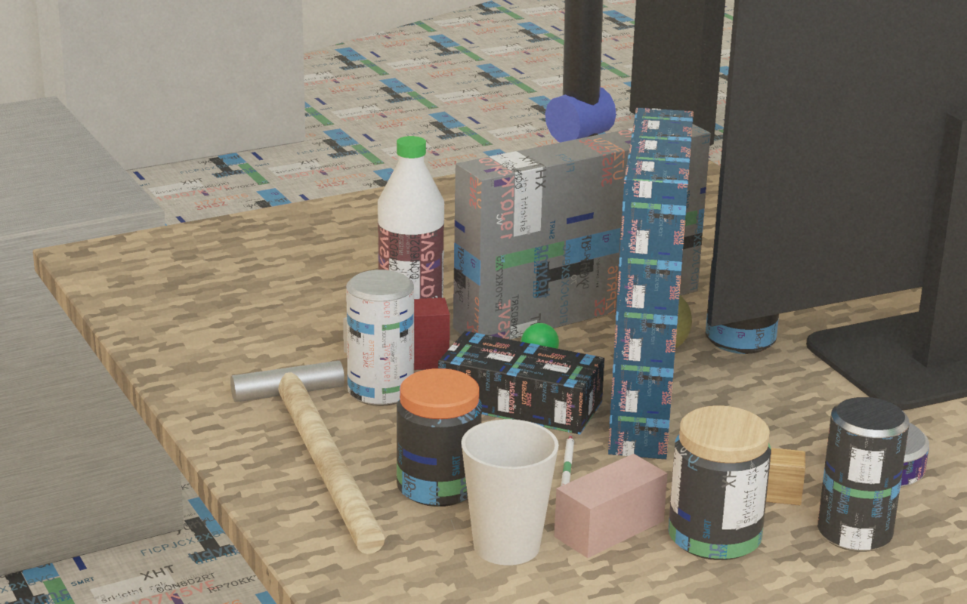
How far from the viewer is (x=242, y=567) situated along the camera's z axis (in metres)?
2.835

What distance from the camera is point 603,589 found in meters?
1.498

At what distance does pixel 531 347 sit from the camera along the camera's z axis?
1780mm

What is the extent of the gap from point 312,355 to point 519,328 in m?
0.222

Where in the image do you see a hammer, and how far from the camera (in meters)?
(316, 438), 1.664 meters

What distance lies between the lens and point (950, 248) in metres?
1.792

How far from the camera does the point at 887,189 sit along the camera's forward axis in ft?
5.778

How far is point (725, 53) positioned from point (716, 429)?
3.864 meters

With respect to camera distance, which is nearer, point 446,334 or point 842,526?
point 842,526

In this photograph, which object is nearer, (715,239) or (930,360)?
(715,239)

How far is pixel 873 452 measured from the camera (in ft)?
4.946

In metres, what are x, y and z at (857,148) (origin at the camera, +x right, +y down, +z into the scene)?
(0.360, -0.148, 1.724)

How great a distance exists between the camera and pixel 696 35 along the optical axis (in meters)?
4.431

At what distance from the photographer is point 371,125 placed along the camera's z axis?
464.9 cm

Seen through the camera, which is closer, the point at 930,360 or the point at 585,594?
the point at 585,594

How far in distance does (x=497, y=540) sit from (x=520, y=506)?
0.042m

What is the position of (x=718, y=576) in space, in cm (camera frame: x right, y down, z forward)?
(20.0, 23.3, 151.8)

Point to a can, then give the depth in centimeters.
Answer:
[379,335], 173.2 centimeters

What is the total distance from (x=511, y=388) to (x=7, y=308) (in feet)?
3.758
